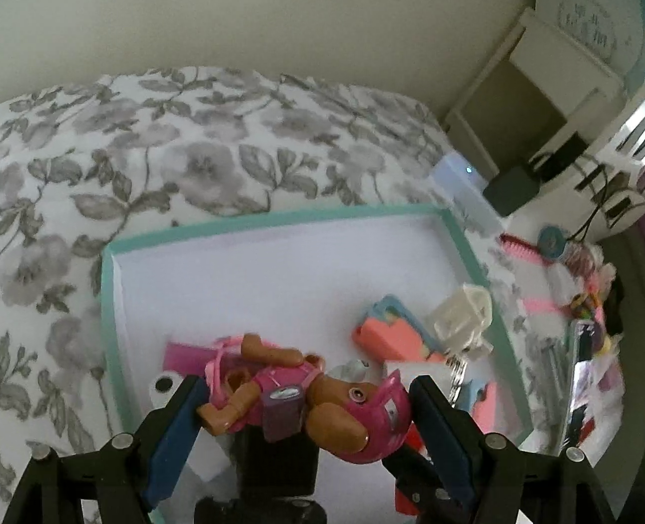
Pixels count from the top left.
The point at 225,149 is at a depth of 24.3cm.
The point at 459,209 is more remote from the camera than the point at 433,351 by 13.1cm.
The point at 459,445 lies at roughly 6.6cm from the camera.
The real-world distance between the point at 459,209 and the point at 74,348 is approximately 39.0cm.
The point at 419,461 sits 10.7cm from the camera.
